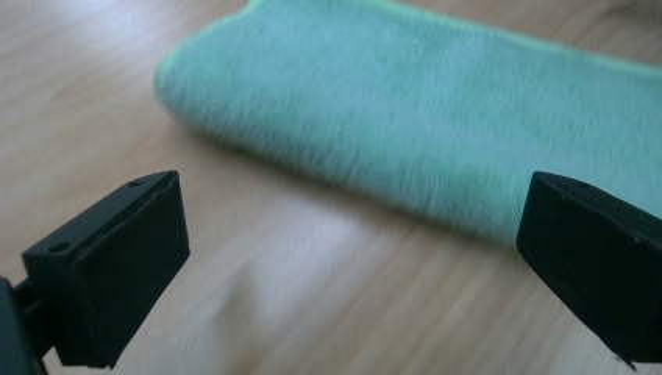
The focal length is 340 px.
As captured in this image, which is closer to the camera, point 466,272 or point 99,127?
point 466,272

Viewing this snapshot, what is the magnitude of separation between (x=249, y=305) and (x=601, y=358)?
129 mm

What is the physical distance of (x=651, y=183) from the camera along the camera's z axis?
14.2cm

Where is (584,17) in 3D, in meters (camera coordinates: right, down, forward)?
(0.160, -0.107, 0.212)

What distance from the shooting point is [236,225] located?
0.455 feet

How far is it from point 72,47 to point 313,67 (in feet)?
0.447

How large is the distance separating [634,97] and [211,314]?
0.220 m

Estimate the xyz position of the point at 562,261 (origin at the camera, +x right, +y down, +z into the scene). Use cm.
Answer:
(5.1, 1.6, 7.4)

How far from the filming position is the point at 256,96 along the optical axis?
0.479 ft

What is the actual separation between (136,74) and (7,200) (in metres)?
0.081

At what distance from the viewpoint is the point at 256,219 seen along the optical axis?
140 millimetres

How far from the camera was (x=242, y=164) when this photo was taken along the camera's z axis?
152 millimetres

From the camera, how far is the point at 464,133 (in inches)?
5.77

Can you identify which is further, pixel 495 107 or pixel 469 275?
pixel 495 107

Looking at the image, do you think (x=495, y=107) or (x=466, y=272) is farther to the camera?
(x=495, y=107)

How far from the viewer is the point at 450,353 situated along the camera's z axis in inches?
4.69

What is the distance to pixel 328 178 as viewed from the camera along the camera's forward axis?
147 mm

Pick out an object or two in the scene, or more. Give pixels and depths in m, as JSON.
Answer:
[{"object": "cloth", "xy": [406, 110], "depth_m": 0.150}]
